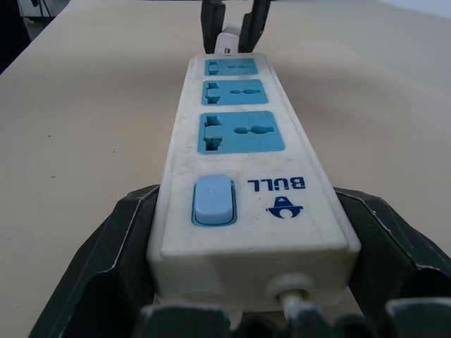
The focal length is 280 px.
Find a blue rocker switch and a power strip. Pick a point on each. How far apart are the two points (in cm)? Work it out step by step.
Blue rocker switch: pixel (213, 195), depth ≈ 7.6 cm
Power strip: pixel (251, 227), depth ≈ 7.1 cm
Offset in the image plane ≈ 1.2 cm
Depth offset = 7.6 − 7.1 = 0.5 cm
Straight-line distance = √(offset in the image plane² + depth offset²) = √(1.2² + 0.5²) = 1.3 cm
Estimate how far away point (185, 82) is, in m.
0.157
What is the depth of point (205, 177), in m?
0.082
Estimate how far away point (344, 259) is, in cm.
6.8
